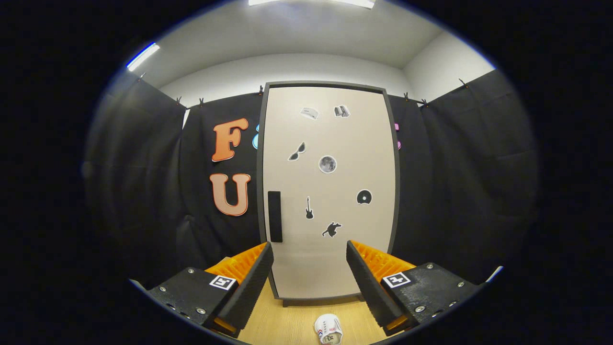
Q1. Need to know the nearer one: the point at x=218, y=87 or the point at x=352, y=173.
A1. The point at x=352, y=173, I think.

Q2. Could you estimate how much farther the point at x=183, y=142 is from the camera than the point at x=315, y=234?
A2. 47.8 centimeters, approximately.

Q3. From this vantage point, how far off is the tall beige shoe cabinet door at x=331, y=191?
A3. Somewhere near 36.2 centimeters.

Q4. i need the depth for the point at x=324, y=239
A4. The depth is 36.2 centimeters.

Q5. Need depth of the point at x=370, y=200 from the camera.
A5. I'd say 36.5 centimeters.

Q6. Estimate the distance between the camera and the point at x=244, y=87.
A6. The camera is 99.1 centimeters from the point at x=244, y=87.

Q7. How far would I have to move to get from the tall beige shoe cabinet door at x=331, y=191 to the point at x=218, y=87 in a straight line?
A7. Looks like 137.4 centimeters.

